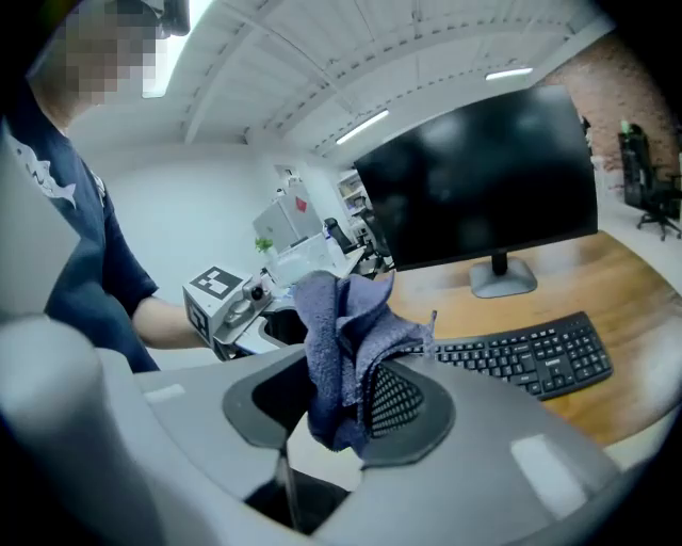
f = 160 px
[INFO] depth to pixel x=327, y=128: 2.6 metres
[INFO] pixel x=204, y=211 to the crumpled blue-grey microfibre cloth @ x=343, y=340 dist: 2.0 metres
[INFO] distance camera to pixel x=357, y=118: 2.6 metres
[INFO] lens-to-pixel x=297, y=233 distance: 1.6 metres
[INFO] spatial distance pixel x=391, y=217 to pixel x=327, y=128: 3.4 metres
[INFO] the crumpled blue-grey microfibre cloth @ x=343, y=340 compared to pixel x=204, y=211, nearer: The crumpled blue-grey microfibre cloth @ x=343, y=340
